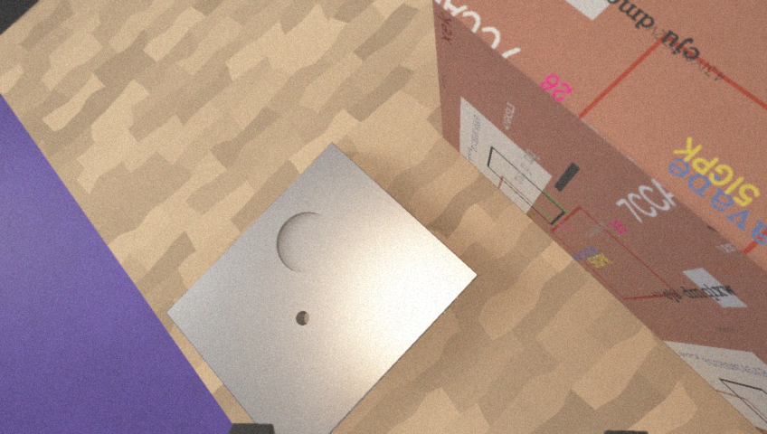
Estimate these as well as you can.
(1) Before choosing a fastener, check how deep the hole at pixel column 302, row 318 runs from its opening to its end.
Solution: 11mm.
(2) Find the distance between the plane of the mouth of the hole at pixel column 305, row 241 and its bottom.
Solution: 3mm.
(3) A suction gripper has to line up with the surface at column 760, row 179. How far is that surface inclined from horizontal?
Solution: 0 degrees.
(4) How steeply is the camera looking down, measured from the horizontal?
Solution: 75 degrees.
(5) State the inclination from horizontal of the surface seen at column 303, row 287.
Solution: 0 degrees.
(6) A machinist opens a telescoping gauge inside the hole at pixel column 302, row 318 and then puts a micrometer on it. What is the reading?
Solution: 6mm.
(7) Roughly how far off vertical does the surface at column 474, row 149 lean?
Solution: 0 degrees.
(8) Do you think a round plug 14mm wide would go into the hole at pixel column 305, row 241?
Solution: Yes.
